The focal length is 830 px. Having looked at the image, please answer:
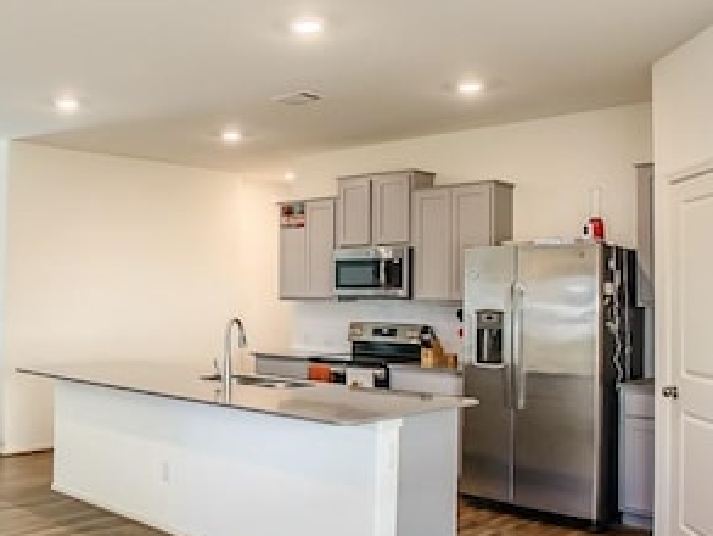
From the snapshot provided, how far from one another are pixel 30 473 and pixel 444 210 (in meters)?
3.73

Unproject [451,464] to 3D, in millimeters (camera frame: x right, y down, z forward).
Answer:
(463, 1004, 4373)

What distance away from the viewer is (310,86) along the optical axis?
5182mm

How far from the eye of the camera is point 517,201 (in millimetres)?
6447

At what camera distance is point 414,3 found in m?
3.79

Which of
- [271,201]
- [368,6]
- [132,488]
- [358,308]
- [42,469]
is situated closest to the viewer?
[368,6]

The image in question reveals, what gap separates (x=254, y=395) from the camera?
168 inches

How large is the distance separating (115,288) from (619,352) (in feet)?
14.1

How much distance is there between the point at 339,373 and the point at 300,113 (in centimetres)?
206

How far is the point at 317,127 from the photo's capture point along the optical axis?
21.2ft

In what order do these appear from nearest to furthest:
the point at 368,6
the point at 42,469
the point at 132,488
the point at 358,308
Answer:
the point at 368,6
the point at 132,488
the point at 42,469
the point at 358,308

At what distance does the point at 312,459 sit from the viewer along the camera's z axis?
3.96m

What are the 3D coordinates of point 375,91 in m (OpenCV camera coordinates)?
(0.10, -1.11, 5.34)

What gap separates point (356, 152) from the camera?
24.3 ft

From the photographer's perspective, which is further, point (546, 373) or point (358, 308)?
point (358, 308)

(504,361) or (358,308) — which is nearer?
(504,361)

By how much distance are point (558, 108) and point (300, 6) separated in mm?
2771

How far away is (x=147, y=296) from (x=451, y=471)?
4.23m

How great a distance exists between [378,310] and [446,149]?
1450mm

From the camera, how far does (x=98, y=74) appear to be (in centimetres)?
474

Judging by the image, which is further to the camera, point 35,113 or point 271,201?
point 271,201

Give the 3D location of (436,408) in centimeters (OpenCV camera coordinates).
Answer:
(37, 68, 414)

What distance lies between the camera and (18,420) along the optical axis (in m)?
6.65
